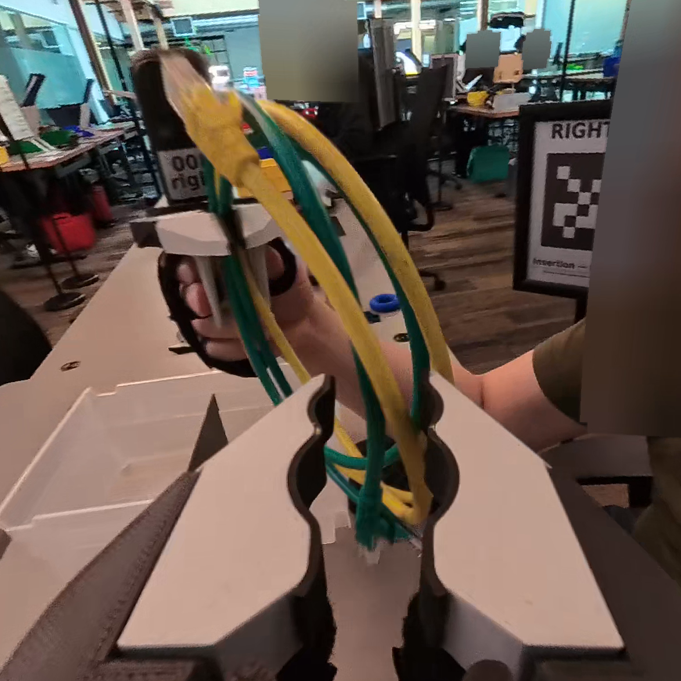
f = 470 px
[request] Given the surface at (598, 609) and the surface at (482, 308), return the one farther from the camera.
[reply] The surface at (482, 308)
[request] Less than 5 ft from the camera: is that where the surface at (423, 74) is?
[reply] Nope
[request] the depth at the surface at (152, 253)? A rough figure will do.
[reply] 5 ft
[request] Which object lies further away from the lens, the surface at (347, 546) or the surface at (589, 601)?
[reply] The surface at (347, 546)
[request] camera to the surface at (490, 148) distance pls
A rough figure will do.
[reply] 16 ft
